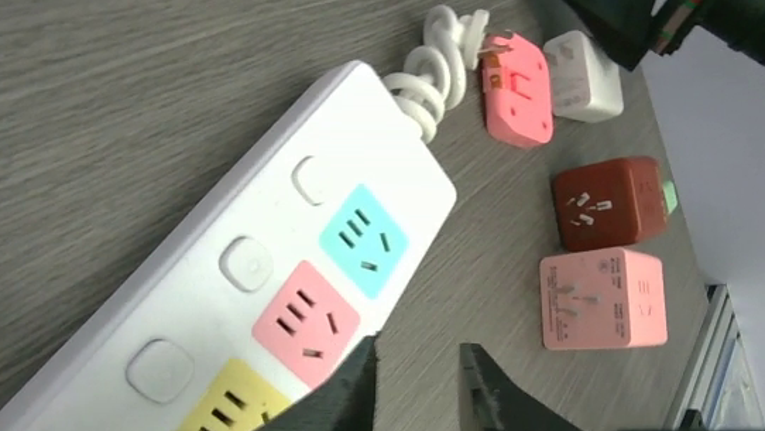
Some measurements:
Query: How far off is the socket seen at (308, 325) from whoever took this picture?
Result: 192 mm
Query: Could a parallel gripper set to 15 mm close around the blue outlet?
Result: No
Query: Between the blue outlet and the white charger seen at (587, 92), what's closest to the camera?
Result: The blue outlet
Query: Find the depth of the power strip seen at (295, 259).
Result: 190 mm
